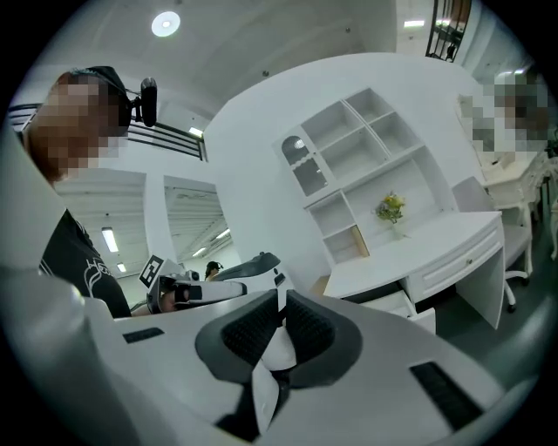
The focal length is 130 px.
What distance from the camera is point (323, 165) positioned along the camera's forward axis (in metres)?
0.92

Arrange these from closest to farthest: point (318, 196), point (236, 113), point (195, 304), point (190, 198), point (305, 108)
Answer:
1. point (195, 304)
2. point (318, 196)
3. point (305, 108)
4. point (236, 113)
5. point (190, 198)

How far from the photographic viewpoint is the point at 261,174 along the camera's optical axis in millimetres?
1515

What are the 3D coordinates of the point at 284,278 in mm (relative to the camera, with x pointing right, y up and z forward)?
(38, -485, 1102)

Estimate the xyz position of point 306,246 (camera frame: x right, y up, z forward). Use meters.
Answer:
(0.261, -0.238, 1.285)

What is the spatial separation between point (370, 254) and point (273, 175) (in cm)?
122.3

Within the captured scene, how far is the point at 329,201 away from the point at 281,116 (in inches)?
49.02

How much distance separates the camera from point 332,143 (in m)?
0.89

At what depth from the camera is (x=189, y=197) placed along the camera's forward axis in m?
2.28

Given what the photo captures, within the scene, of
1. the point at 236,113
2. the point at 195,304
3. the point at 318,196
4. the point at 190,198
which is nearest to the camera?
the point at 195,304

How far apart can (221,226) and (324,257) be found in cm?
396.0

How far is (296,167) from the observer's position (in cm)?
102.2

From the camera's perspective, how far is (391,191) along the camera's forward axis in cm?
90.7

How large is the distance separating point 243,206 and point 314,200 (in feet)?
3.38

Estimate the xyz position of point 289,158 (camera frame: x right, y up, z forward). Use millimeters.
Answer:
(81, 556, 1048)

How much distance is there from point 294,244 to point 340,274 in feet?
2.05

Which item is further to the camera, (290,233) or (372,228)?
(290,233)

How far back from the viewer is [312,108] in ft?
3.84

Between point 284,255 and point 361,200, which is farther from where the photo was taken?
point 284,255

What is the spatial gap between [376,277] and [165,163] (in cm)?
247.5

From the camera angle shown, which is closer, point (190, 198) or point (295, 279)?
point (295, 279)

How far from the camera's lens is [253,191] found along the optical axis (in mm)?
1587

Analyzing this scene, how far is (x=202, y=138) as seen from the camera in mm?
2363
